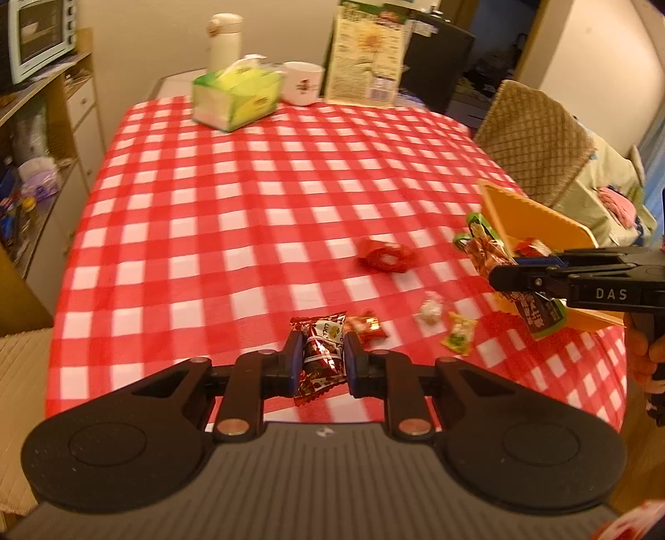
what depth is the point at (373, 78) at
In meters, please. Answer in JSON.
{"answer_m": 0.636}
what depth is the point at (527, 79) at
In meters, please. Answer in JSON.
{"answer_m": 1.545}
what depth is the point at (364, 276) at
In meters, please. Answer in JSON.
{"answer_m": 0.319}
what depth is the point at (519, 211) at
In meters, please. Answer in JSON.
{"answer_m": 0.408}
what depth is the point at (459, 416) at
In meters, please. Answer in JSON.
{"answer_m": 0.067}
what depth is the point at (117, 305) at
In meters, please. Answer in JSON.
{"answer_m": 0.235}
